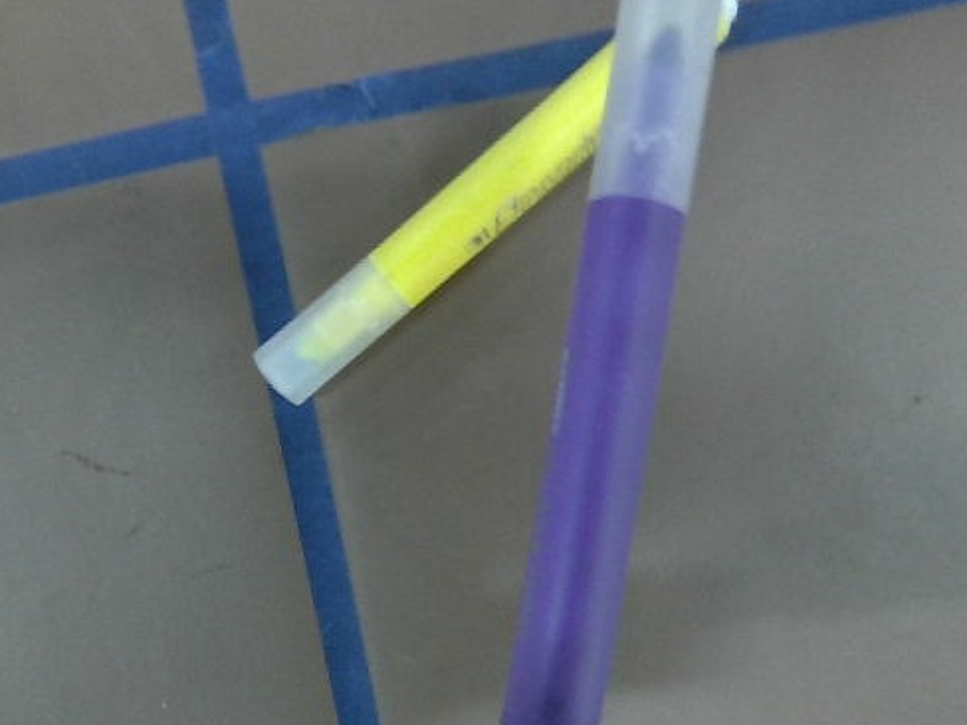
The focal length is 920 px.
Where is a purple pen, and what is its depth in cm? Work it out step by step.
Position in the image: (668, 24)
Endpoints: (559, 393), (653, 409)
Size in the image = √((653 − 559)² + (409 − 393)²) = 95 px
Actual size ≈ 1.5 cm
Distance from the camera = focal length × actual size ÷ size in the image = 920 × 1.5 ÷ 95 = 14.5 cm
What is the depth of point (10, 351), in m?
0.219
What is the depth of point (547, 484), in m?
0.148
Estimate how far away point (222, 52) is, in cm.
21.2
